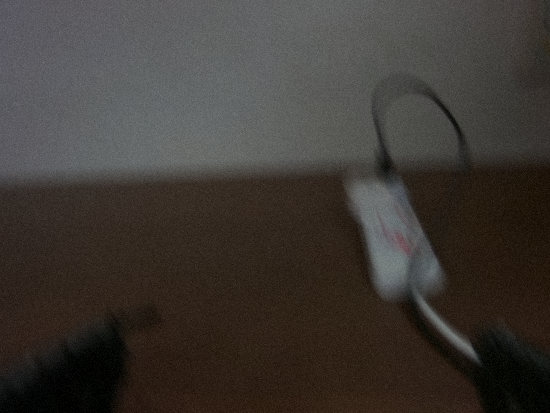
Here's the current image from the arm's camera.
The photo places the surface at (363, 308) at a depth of 0.34 m.
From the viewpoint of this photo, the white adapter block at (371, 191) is 0.42 m away.
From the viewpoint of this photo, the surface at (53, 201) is 0.60 m away.
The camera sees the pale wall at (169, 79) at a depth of 0.57 m.
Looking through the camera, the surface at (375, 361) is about 0.29 m away.
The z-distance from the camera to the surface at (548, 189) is 0.50 m.
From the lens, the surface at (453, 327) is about 0.31 m away.
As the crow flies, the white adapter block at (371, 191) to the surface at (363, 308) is 0.14 m.
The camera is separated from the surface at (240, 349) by 0.31 m.
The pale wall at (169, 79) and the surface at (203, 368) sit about 0.44 m from each other.
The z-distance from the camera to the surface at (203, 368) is 0.30 m.
